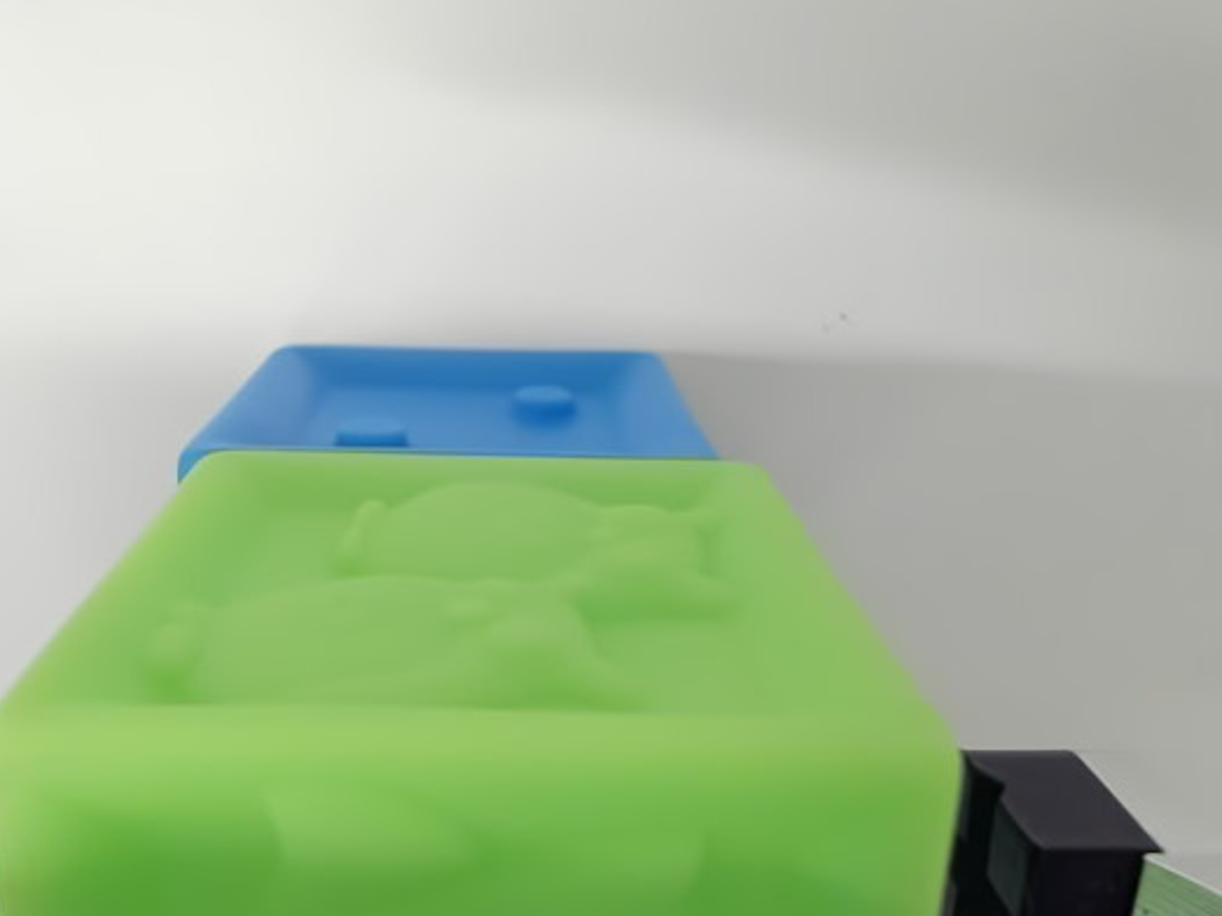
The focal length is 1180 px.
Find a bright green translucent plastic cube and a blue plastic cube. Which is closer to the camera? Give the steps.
Bright green translucent plastic cube: pixel (405, 739), depth ≈ 6.8 cm
Blue plastic cube: pixel (487, 403), depth ≈ 14.4 cm
Depths: 6.8 < 14.4
Closer to the camera: bright green translucent plastic cube
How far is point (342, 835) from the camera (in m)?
0.068
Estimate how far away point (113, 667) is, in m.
0.073
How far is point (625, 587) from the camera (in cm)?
8.5
